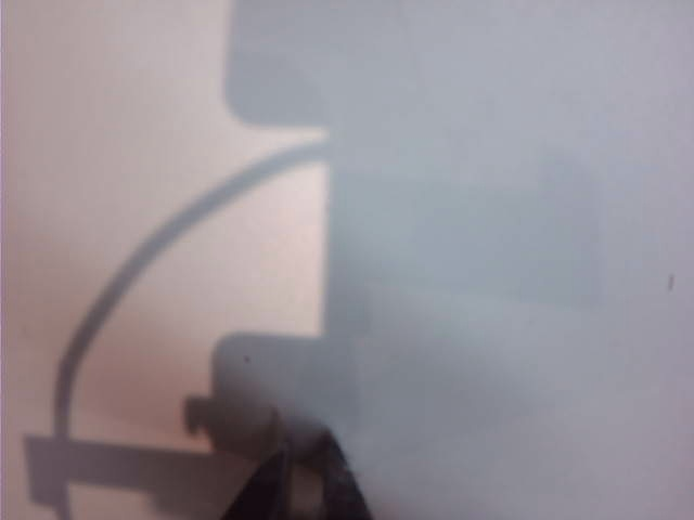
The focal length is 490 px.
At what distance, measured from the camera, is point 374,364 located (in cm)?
9.6

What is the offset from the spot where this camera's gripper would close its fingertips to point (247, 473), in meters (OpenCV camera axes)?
(-0.013, 0.009, 0.009)

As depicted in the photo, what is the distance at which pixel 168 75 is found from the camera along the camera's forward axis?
88 millimetres

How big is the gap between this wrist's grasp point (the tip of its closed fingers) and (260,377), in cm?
1.7

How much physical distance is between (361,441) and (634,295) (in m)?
0.058

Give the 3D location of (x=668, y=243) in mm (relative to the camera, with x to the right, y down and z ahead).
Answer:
(53, -3, 84)

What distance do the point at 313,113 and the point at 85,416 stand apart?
81 millimetres

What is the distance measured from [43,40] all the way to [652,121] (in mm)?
107

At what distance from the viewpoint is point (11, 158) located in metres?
0.096

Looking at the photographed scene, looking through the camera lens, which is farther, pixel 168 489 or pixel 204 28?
pixel 168 489

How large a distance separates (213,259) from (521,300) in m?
0.058

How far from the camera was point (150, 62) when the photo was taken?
3.47 inches

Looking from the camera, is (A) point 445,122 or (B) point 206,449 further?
(B) point 206,449

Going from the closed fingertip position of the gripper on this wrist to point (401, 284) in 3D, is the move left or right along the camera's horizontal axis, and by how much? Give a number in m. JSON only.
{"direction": "right", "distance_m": 0.018}

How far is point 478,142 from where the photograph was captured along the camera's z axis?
0.275 ft

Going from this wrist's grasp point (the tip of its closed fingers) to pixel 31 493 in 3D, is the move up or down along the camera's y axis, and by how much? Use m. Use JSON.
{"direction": "down", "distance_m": 0.017}

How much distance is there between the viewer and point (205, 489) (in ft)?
0.352

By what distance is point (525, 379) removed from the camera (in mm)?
92

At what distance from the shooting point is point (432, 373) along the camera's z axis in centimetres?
9.4

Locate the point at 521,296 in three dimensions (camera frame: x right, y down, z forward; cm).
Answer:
(3.0, 0.7, 8.9)

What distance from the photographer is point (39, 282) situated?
0.332 feet

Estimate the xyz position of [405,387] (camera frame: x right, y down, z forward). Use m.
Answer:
(0.010, 0.025, 0.096)

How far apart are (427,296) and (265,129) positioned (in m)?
0.042

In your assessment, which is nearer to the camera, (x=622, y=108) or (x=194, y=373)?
(x=622, y=108)

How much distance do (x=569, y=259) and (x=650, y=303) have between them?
0.052ft
